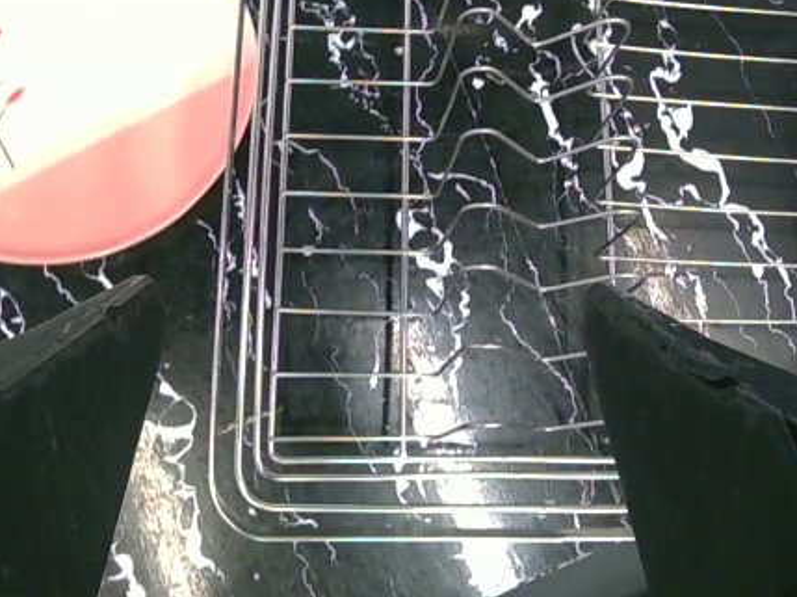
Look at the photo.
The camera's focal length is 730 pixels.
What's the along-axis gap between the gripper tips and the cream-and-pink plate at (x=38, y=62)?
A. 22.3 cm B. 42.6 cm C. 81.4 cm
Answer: A
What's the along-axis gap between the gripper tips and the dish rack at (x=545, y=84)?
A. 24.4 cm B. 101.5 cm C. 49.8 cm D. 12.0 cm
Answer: A
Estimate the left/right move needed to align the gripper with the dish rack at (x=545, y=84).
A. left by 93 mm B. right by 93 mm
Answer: B
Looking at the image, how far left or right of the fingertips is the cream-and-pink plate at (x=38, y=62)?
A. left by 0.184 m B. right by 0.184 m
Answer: A
